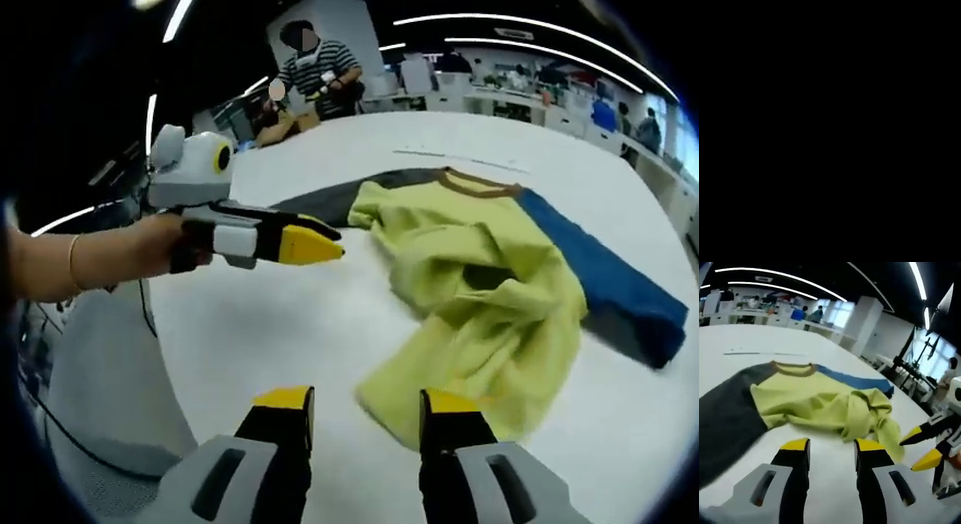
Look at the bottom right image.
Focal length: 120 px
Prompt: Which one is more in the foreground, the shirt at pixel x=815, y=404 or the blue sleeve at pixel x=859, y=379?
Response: Comparing the shirt at pixel x=815, y=404 with the blue sleeve at pixel x=859, y=379, the nearer to the camera is the shirt.

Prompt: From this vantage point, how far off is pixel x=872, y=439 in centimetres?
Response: The depth of pixel x=872, y=439 is 19.5 cm.

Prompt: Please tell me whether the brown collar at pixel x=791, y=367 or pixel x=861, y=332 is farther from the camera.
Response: As for the brown collar at pixel x=791, y=367 and pixel x=861, y=332, the farther away is pixel x=861, y=332.

